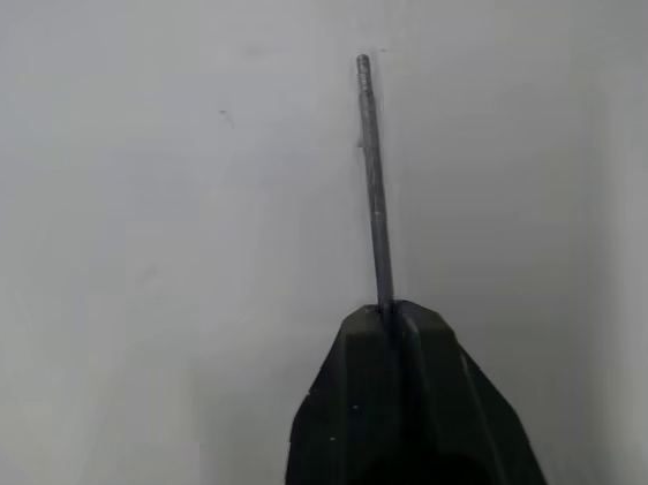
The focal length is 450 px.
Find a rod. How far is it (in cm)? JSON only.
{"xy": [373, 173], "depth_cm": 10.1}
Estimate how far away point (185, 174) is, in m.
0.101
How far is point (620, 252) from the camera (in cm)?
10.7
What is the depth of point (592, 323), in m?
0.108
